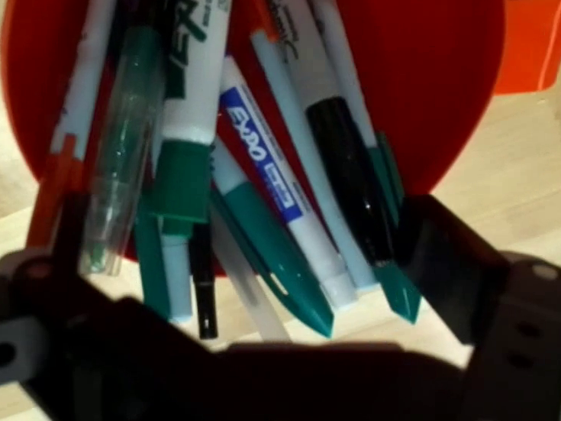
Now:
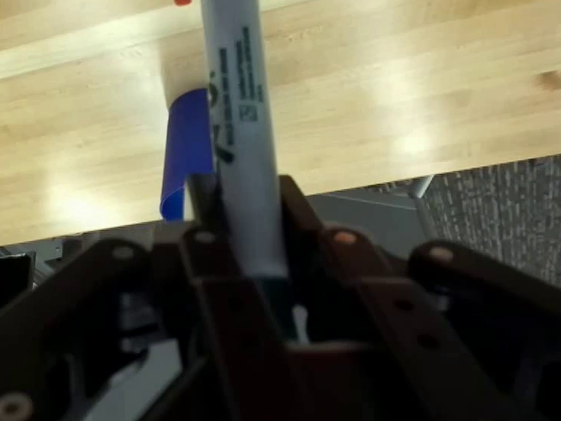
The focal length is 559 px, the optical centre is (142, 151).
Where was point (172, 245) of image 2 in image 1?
on the gripper
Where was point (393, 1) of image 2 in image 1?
hidden
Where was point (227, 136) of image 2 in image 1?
moved
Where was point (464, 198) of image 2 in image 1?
out of view
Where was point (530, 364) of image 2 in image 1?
on the gripper
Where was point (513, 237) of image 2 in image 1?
out of view
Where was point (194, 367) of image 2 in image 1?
on the gripper
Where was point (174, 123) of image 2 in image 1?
out of view
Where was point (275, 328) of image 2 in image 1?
on the gripper
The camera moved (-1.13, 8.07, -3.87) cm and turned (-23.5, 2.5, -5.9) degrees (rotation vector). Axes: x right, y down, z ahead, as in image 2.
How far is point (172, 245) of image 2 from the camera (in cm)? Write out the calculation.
In image 1: it moves with the camera, so can't triangulate
Depth by eye ≈ 12.9 cm
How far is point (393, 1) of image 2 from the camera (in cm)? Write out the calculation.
In image 1: hidden, so can't triangulate
Depth by eye ≈ 38.4 cm
